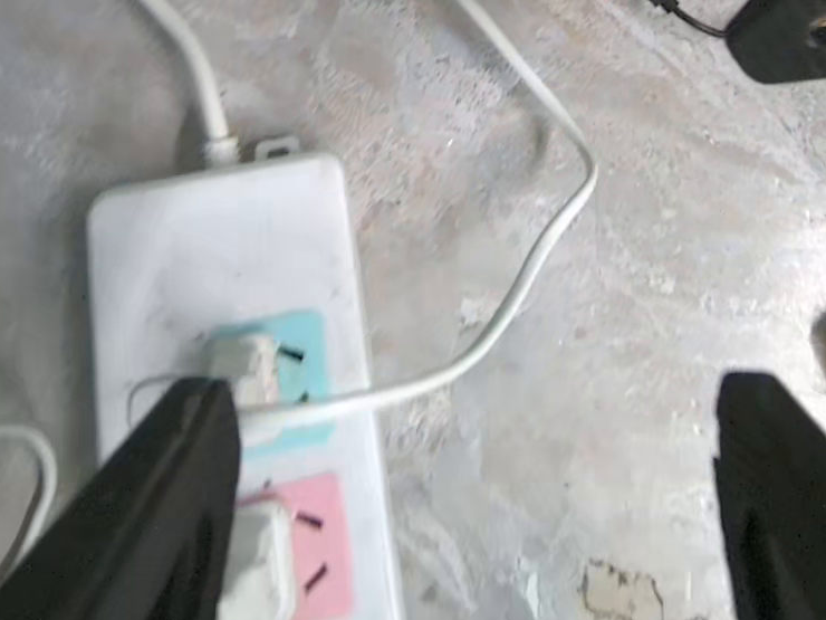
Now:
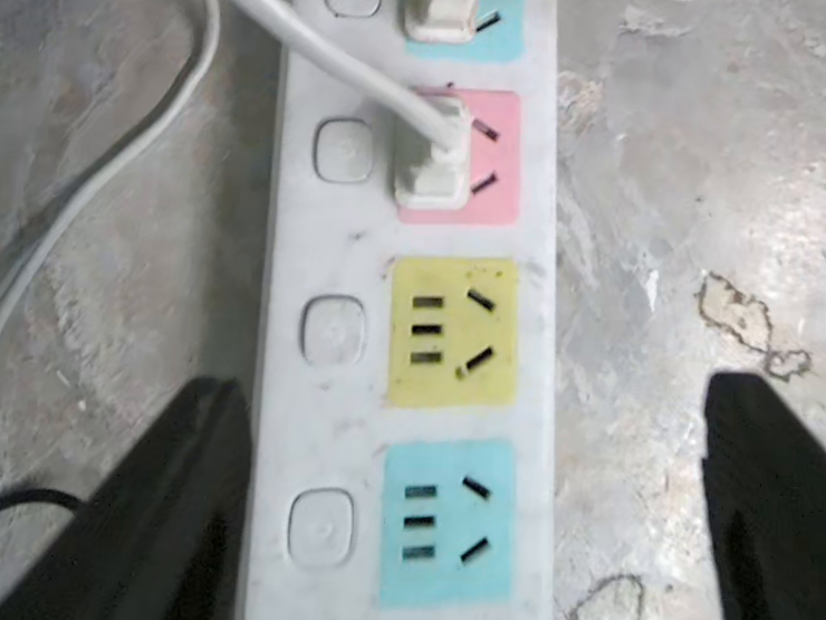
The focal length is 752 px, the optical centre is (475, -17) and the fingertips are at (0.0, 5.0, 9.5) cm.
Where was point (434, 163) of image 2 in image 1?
[244, 602]
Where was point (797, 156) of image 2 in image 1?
[659, 408]
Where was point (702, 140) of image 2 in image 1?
[560, 419]
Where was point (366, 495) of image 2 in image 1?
out of view
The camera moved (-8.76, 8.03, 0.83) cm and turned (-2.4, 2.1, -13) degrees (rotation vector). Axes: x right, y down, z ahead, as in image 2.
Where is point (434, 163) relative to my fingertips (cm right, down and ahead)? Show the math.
Match in image 1: (244, 602)
Lens distortion: small
Without the rotation = (244, 602) rotated by (2.4, -2.1, 13) degrees = (93, 491)
Shift in x = 93 - 434 = -341 px
Pixels from centre = 93 - 475 = -382 px
Depth = (focal length * move right - pixels from centre * move ahead) / shift = (752 * (-8.76) - (-382) * 0.83) / (-341) = (-6587.52 - (-317.06)) / (-341) = -6270.46 / (-341) = 18.4 cm
Right of the camera ~ -1.0 cm
Down from the camera ~ 4.1 cm
Offset = (right, down, depth) - fingertips = (-1.0, 4.1, 18.4) - (0.0, 5.0, 9.5) = (-1.0, -0.9, 8.9) cm
Is that point where the fingertips would close? no
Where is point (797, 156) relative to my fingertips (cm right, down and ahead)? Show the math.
Match in image 1: (659, 408)
Lens distortion: small
Without the rotation = (659, 408) rotated by (2.4, -2.1, 13) degrees = (533, 392)
Shift in x = 533 - 797 = -264 px
Pixels from centre = 533 - 475 = 58 px
Depth = (focal length * move right - pixels from centre * move ahead) / shift = (752 * (-8.76) - 58 * 0.83) / (-264) = (-6587.52 - 48.14) / (-264) = -6635.66 / (-264) = 25.1 cm
Right of the camera ~ 10.8 cm
Down from the camera ~ 5.4 cm
Offset = (right, down, depth) - fingertips = (10.8, 5.4, 25.1) - (0.0, 5.0, 9.5) = (10.8, 0.4, 15.6) cm
Is that point where the fingertips would close? no
